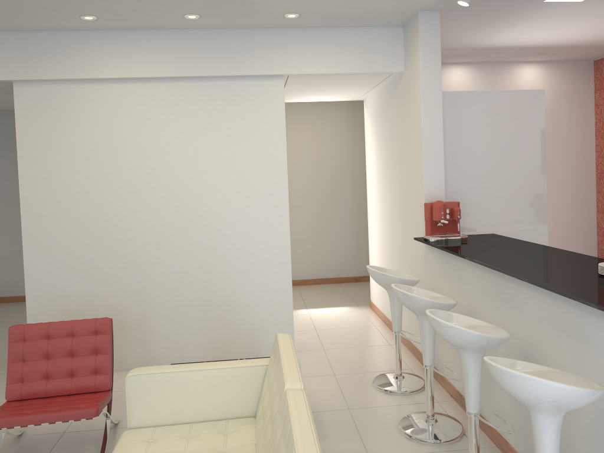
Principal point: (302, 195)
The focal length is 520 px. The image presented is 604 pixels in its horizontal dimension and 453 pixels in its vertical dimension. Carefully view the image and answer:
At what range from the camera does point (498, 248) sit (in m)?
3.79

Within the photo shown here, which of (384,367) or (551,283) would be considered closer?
(551,283)

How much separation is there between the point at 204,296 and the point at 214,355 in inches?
22.7

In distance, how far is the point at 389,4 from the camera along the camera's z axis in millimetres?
4355

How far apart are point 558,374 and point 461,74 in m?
5.25

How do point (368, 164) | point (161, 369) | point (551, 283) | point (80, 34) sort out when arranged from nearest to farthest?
point (551, 283) → point (161, 369) → point (80, 34) → point (368, 164)

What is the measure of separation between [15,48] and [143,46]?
1.12m

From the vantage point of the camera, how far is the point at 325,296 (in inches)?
303

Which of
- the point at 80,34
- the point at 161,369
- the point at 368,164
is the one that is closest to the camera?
the point at 161,369

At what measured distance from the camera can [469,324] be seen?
3.03m

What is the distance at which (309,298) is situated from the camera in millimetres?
7673

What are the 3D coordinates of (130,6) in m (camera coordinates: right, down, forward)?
(-1.36, -1.50, 4.15)

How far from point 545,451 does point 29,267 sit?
14.7 ft

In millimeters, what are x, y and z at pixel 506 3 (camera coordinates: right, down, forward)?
(1739, -1637, 4442)

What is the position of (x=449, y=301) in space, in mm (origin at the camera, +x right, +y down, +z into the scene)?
(1015, 725, 3588)

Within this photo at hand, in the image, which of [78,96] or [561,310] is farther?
[78,96]

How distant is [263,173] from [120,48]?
5.70 ft

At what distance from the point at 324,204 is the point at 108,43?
4.63m

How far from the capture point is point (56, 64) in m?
4.74

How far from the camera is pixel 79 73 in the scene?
187 inches

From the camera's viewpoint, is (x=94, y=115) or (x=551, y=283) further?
(x=94, y=115)

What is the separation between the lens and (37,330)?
12.2 feet

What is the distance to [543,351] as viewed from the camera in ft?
9.15
